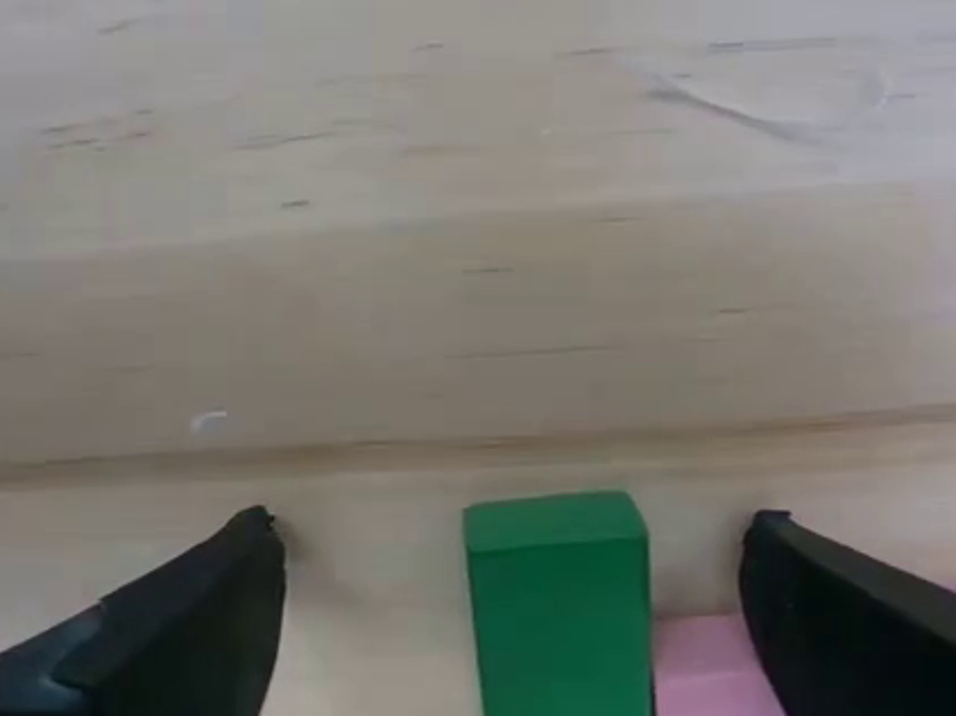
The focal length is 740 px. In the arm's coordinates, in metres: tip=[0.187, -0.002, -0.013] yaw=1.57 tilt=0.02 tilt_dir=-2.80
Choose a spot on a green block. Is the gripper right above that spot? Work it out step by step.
Green block: pixel (558, 547)
Going straight down, the gripper lands at: (518, 542)
Error right in the picture: about 0.004 m
Error up in the picture: about 0.005 m
Picture right, in the arm's axes = (cos(yaw), sin(yaw)) = (cos(1.57), sin(1.57)) = (0.001, 1.000)
Picture up, in the arm's axes = (-sin(yaw), cos(yaw)) = (-1.000, 0.001)
Move = error right * picture right + error up * picture up = 0.004 * (0.001, 1.000) + 0.005 * (-1.000, 0.001) = (-0.005, 0.004) m
Target = tip + move = (0.187, -0.002) + (-0.005, 0.004) = (0.182, 0.002) m
Length of the move = sqrt((-0.005)^2 + 0.004^2) = 0.006 m
Lined up (within 0.02 m)? 0.006 < 0.02, so yes
